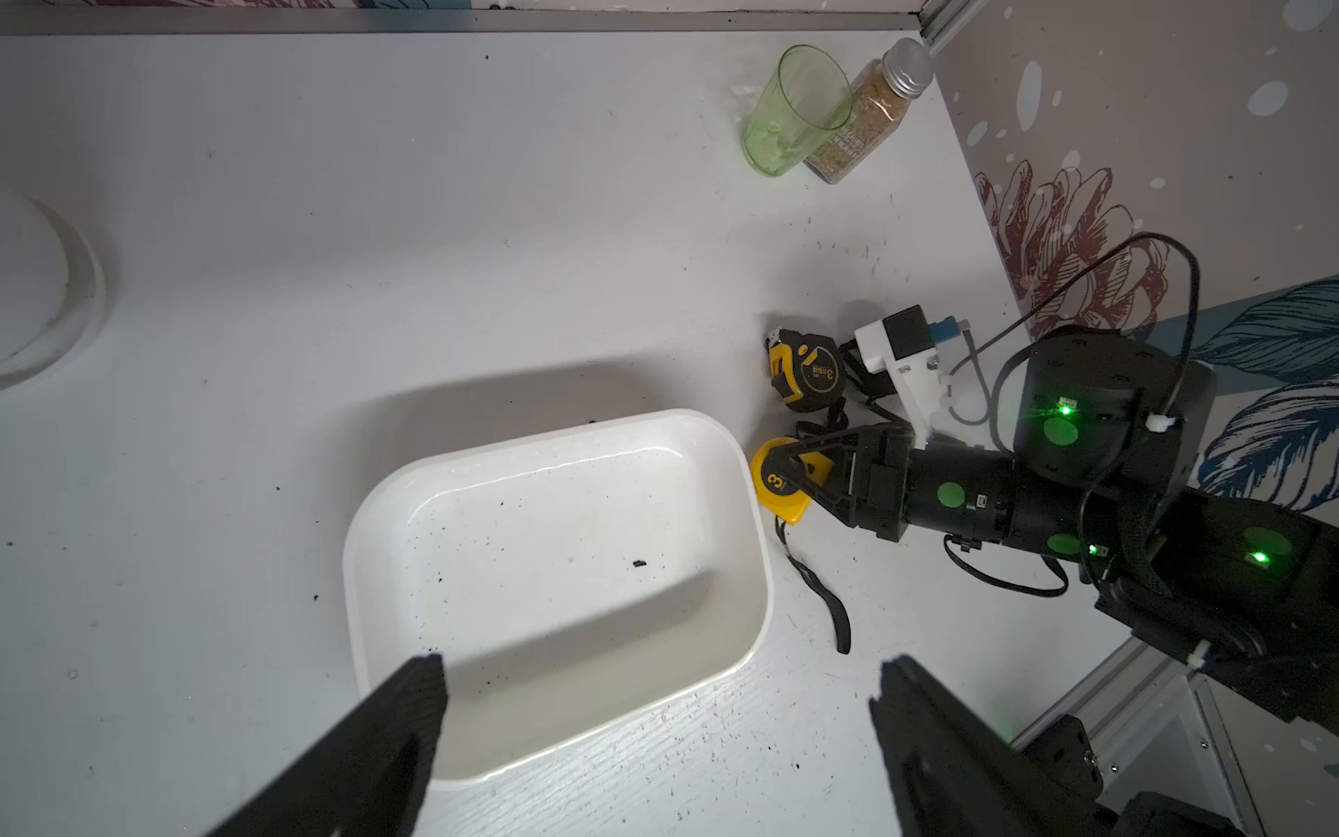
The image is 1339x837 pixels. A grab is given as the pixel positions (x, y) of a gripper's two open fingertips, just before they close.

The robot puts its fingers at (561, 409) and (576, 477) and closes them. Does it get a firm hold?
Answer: Yes

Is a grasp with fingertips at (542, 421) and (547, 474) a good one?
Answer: Yes

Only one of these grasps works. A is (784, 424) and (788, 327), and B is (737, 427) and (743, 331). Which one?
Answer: A

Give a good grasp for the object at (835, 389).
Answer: [[786, 423], [806, 329]]

